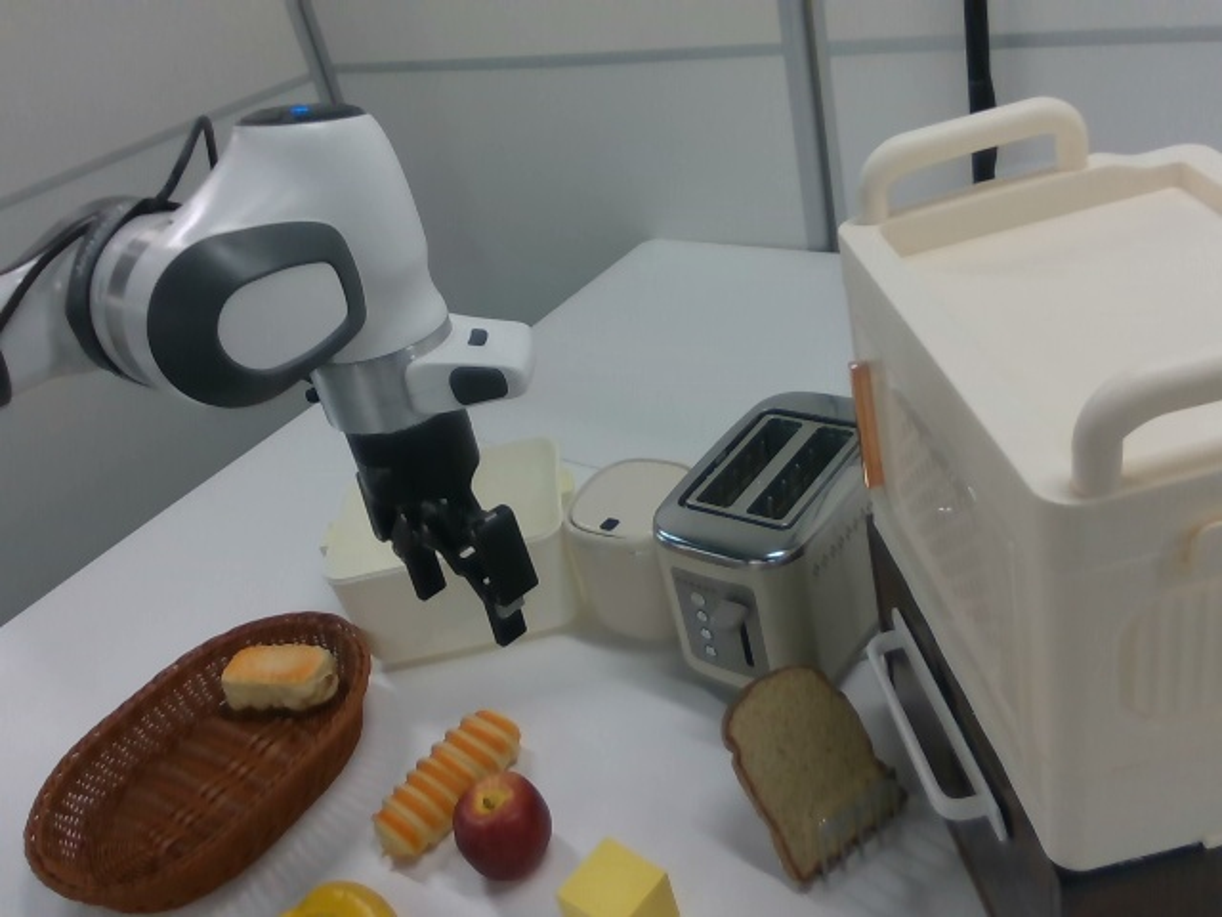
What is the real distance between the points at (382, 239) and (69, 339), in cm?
17.7
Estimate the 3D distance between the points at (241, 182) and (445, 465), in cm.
20.2
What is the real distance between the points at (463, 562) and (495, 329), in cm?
14.7
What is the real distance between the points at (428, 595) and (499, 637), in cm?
9.3
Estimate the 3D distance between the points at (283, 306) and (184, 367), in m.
0.06
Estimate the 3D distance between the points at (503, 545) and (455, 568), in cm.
4.4
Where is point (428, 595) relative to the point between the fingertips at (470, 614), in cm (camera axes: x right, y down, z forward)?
-3.3, -1.0, 2.7
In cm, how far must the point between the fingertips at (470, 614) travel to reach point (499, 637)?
5.1
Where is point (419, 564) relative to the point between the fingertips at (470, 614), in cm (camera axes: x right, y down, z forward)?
-3.7, -3.2, 1.4
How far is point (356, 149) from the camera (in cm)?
59.8
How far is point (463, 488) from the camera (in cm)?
70.6
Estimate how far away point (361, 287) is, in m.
0.62
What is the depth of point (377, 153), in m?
0.61
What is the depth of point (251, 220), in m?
0.57
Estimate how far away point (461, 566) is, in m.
0.72
